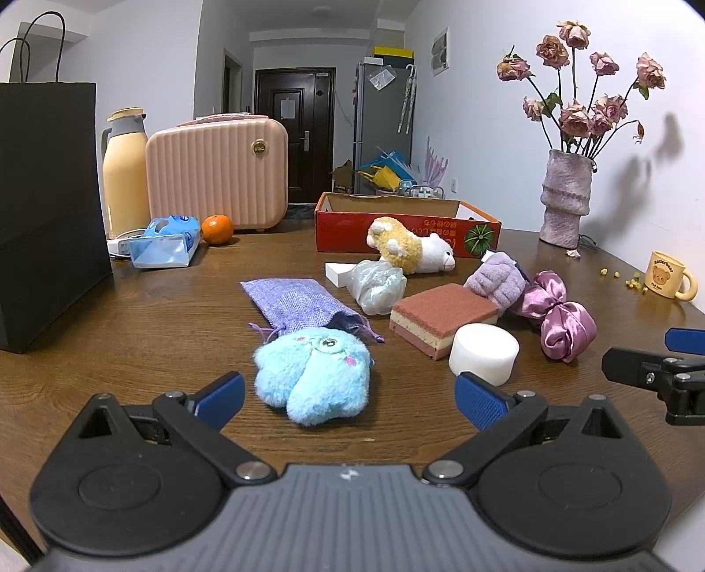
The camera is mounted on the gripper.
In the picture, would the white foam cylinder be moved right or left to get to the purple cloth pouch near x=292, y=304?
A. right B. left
B
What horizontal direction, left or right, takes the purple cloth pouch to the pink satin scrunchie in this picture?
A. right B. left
A
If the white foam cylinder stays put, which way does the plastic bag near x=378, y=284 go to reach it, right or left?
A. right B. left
A
